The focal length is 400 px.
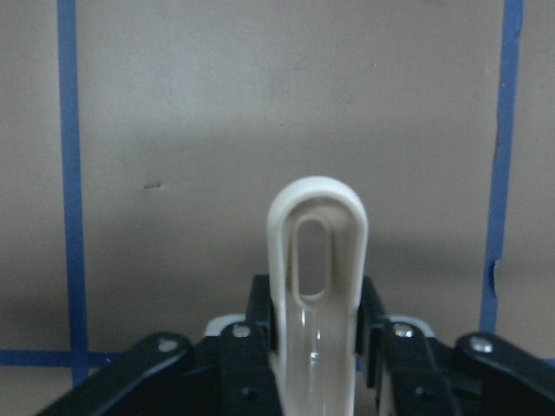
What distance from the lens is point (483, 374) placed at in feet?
0.324

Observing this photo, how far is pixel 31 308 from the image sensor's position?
23.0 cm

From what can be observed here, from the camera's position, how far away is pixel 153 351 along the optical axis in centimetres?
9.8

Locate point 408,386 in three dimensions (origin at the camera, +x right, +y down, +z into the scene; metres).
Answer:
(0.026, 0.037, 0.083)

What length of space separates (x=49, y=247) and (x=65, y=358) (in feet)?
0.216

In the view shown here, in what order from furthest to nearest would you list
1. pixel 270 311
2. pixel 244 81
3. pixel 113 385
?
pixel 244 81 > pixel 270 311 > pixel 113 385

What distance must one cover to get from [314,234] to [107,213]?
0.118 meters

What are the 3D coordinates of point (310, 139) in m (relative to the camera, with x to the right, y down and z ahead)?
(0.016, -0.038, 0.225)

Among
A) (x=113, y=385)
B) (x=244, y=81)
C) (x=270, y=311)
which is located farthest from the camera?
(x=244, y=81)

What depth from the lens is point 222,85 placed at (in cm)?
22.2

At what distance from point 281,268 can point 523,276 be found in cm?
17.2

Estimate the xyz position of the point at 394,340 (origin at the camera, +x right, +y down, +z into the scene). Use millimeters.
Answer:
(29, 34, 102)

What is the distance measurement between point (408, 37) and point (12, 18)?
218mm

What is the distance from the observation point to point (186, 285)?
0.231 metres

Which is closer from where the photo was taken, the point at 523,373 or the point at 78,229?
the point at 523,373

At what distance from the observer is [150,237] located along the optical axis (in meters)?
0.229

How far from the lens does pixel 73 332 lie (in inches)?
9.13

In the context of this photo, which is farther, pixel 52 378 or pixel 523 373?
pixel 52 378

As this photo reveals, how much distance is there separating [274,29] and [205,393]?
0.187 m

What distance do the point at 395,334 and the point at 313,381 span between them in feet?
0.216

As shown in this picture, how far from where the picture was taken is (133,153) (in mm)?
224

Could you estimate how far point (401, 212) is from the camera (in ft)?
0.747
